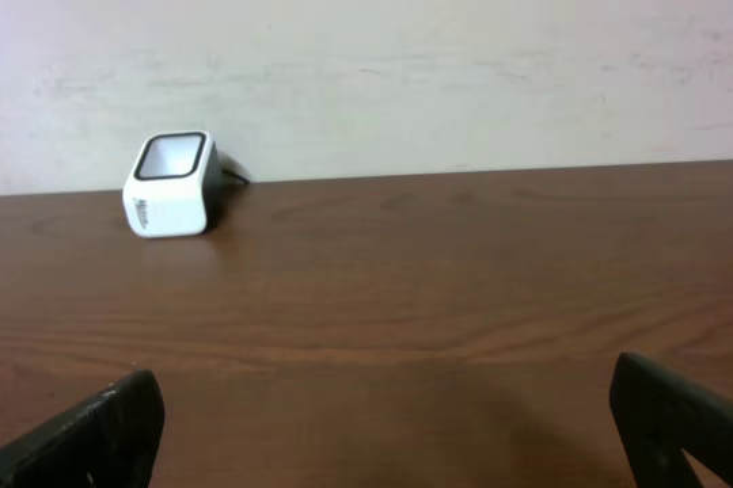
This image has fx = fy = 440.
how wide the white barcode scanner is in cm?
11.3
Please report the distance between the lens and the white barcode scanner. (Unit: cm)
47.2
